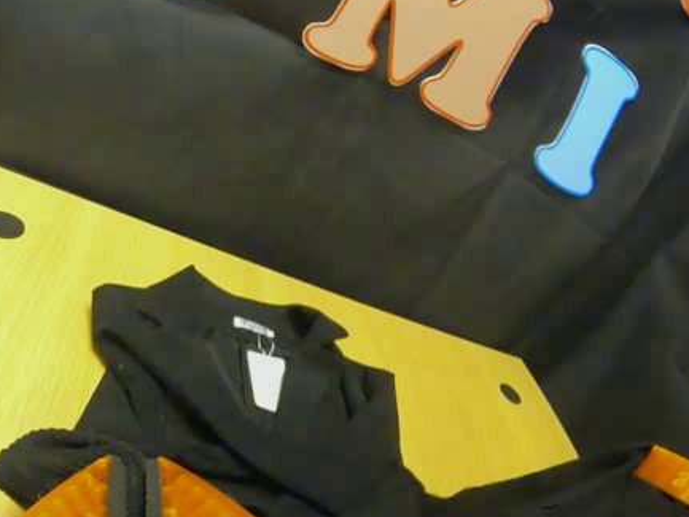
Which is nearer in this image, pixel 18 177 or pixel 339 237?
pixel 18 177

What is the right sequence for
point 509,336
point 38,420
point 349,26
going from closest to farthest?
1. point 38,420
2. point 349,26
3. point 509,336

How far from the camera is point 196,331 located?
1.612 feet

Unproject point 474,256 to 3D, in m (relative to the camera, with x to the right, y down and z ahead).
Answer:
(0.237, 0.000, 0.885)

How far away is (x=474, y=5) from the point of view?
62.7 centimetres

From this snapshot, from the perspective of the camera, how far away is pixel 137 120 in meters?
0.596

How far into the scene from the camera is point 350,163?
2.365 ft

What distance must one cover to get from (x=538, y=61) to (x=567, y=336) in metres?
0.697

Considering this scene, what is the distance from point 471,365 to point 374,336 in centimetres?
23.6

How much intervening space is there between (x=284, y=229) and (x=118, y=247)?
0.262 m

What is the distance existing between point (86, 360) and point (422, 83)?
583 millimetres

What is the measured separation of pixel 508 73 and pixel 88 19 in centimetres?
60.1

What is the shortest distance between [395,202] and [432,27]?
299 mm

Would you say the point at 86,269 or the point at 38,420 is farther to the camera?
the point at 86,269

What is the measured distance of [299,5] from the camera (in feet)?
1.887

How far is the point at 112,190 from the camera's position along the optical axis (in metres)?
0.642

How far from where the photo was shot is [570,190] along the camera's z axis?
0.861 m

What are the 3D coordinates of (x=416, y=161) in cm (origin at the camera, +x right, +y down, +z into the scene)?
(11.4, -15.8, 74.6)

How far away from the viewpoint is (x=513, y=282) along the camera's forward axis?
95.1 centimetres

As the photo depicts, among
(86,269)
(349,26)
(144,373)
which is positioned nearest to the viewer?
(144,373)

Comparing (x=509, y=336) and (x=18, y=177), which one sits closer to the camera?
(x=18, y=177)

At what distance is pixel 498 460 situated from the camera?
66.1cm

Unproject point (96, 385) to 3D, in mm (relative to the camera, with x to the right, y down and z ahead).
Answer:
(-199, 126, 372)
